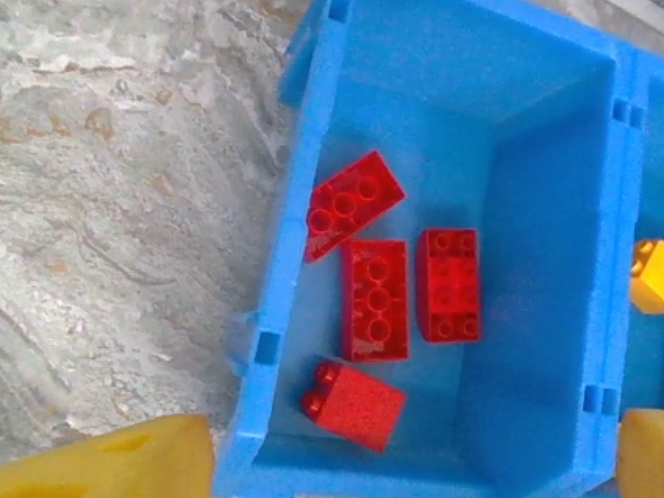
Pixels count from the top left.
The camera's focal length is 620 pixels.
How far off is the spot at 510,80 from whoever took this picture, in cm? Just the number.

31.8

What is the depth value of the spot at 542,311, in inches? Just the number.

11.7

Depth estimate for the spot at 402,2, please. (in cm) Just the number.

27.2

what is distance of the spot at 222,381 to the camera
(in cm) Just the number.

32.9

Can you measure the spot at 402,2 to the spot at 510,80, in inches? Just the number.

3.2

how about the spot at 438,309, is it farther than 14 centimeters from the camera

yes

